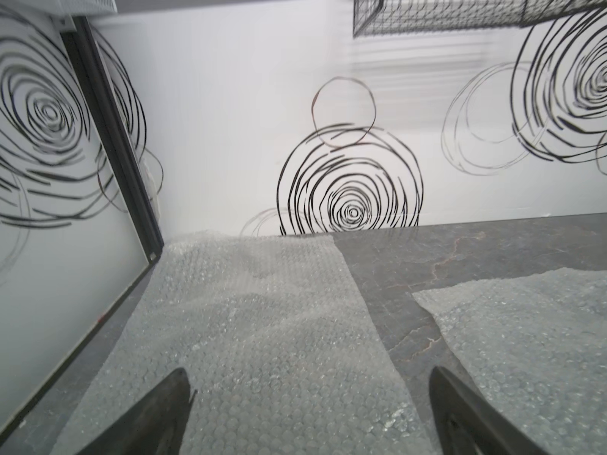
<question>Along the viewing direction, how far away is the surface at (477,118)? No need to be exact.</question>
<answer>46 centimetres.</answer>
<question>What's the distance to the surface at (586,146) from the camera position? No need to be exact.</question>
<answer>Close to 47 centimetres.</answer>
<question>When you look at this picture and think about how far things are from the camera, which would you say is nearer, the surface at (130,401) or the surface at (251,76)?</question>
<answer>The surface at (130,401), by the look of it.</answer>
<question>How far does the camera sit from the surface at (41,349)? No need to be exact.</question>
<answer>Maybe 31 centimetres.</answer>
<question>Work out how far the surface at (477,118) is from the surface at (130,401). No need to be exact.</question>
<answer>The distance is about 62 centimetres.</answer>
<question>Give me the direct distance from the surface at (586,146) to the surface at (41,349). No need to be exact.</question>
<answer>92 centimetres or so.</answer>
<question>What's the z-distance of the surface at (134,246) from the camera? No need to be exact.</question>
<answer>50 centimetres, roughly.</answer>
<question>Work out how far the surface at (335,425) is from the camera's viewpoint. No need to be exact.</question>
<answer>Its depth is about 21 centimetres.</answer>
